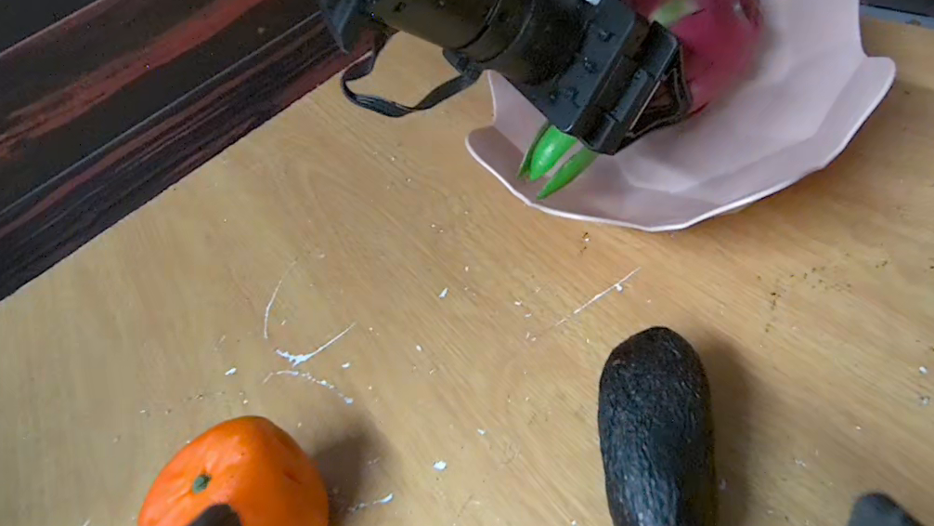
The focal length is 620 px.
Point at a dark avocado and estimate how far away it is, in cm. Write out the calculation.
Location: (654, 413)
Edge pixels: (603, 458), (713, 451)
Size in pixels = √((713 − 603)² + (458 − 451)²) = 110 px
Physical size ≈ 4.3 cm
Distance from the camera = focal length × physical size / size in pixels = 620 × 4.3 / 110 = 24.2 cm
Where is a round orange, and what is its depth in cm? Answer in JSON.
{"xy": [245, 467], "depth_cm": 27.3}
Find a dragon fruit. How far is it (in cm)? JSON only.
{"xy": [709, 6], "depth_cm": 36.5}
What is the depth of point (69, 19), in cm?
58.0
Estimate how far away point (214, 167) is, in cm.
61.1
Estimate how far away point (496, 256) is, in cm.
40.4
